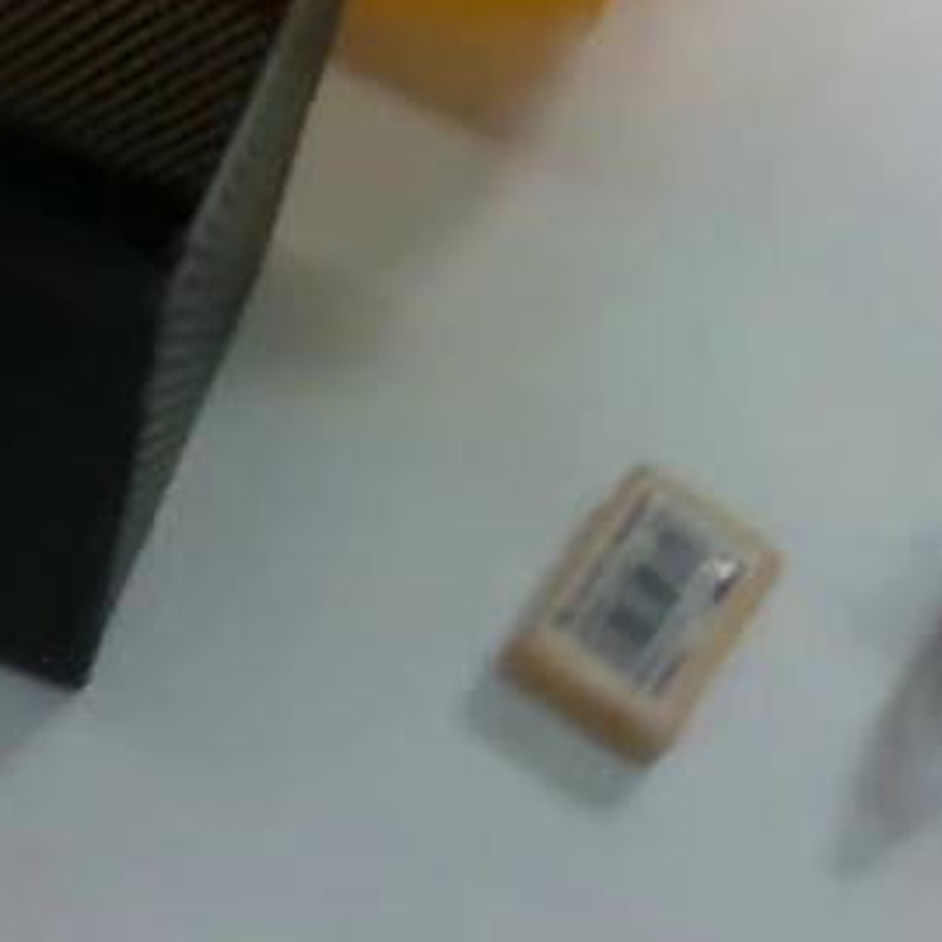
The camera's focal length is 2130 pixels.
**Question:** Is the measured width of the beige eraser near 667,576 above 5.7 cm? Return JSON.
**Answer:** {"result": false}

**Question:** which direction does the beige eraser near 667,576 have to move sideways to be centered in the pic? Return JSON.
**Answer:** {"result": "left"}

